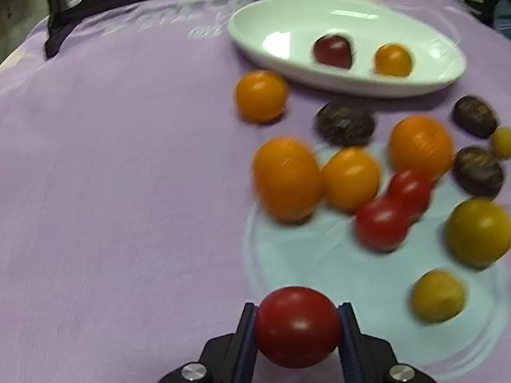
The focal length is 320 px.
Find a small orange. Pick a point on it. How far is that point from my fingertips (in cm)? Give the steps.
Where the fingertips would meet: at (295, 313), depth ≈ 13.1 cm
Small orange: at (353, 171), depth ≈ 17.2 cm
Ahead = object depth − fingertip depth = 17.2 − 13.1 = 4.1 cm
Right of the fingertips ≈ 3.1 cm
Down from the fingertips ≈ -6.6 cm
Straight-line distance = √(ahead² + right² + down²) = √(4.1² + 3.1² + (-6.6)²) = 8.4 cm
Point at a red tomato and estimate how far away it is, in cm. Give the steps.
Position in the image: (297, 321)
Opposite edges: (255, 327), (340, 327)
Apparent size = 340 − 255 = 85 px
Real size ≈ 2.9 cm
Distance = focal length × real size / apparent size = 320 × 2.9 / 85 = 10.9 cm
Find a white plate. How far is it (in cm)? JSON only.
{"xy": [277, 31], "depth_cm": 32.4}
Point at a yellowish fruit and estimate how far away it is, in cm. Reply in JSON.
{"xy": [438, 295], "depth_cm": 13.8}
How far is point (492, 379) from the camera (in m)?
0.13
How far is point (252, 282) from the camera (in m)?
0.16
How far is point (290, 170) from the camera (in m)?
0.16
